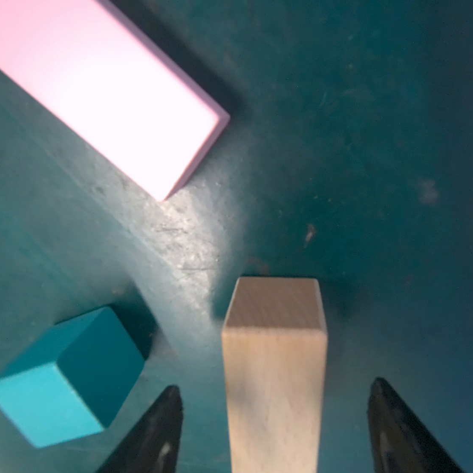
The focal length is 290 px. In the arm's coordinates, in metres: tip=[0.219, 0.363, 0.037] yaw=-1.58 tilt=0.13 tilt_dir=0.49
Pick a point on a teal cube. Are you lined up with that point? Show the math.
Teal cube: at (61, 389)
Spot straight below the gripper: (264, 400)
Error right in the image ≈ -0.064 m
Error up in the image ≈ 0.006 m
Image right, in the arm's axes = (cos(yaw), sin(yaw)) = (cos(-1.58), sin(-1.58)) = (-0.009, -1.000)
Image up, in the arm's axes = (-sin(yaw), cos(yaw)) = (1.000, -0.009)
Move = error right × image right + error up × image up = -0.064 × (-0.009, -1.000) + 0.006 × (1.000, -0.009) = (0.007, 0.064) m
New position = tip + move = (0.219, 0.363) + (0.007, 0.064) = (0.226, 0.427) m
Distance to move = √(0.007² + 0.064²) = 0.064 m
Lined up (within 0.02 m)? 0.064 ≥ 0.02, so no
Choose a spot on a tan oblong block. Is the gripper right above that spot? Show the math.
Tan oblong block: at (274, 333)
Spot straight below the gripper: (264, 400)
Error right in the image ≈ 0.003 m
Error up in the image ≈ 0.028 m
Image right, in the arm's axes = (cos(yaw), sin(yaw)) = (cos(-1.58), sin(-1.58)) = (-0.009, -1.000)
Image up, in the arm's axes = (-sin(yaw), cos(yaw)) = (1.000, -0.009)
Move = error right × image right + error up × image up = 0.003 × (-0.009, -1.000) + 0.028 × (1.000, -0.009) = (0.028, -0.003) m
New position = tip + move = (0.219, 0.363) + (0.028, -0.003) = (0.247, 0.360) m
Distance to move = √(0.028² + (-0.003)²) = 0.028 m
Lined up (within 0.02 m)? 0.028 ≥ 0.02, so no
